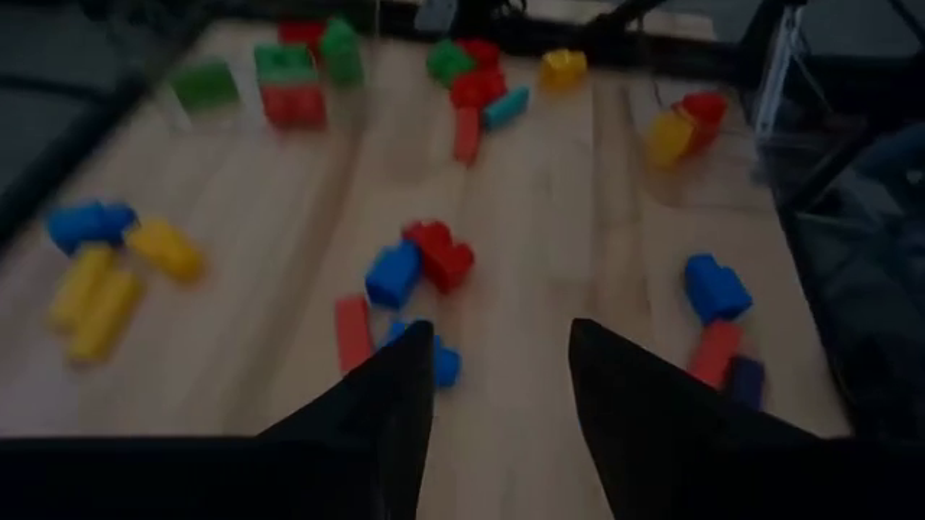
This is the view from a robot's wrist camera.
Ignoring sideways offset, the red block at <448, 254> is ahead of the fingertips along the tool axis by 0.28 m.
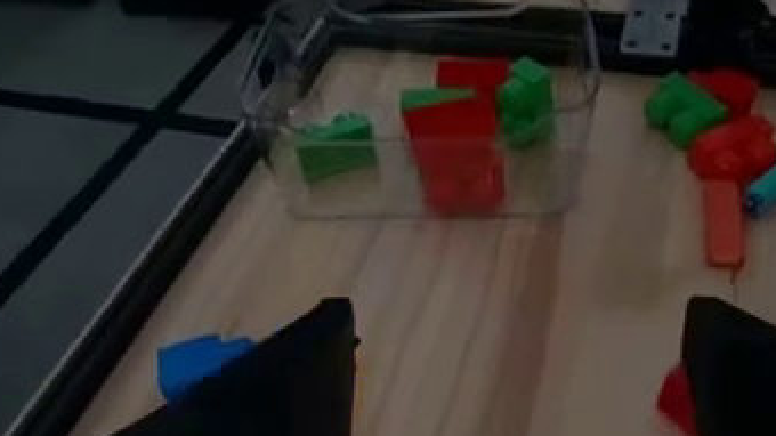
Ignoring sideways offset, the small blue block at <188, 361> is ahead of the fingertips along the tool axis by 0.29 m.
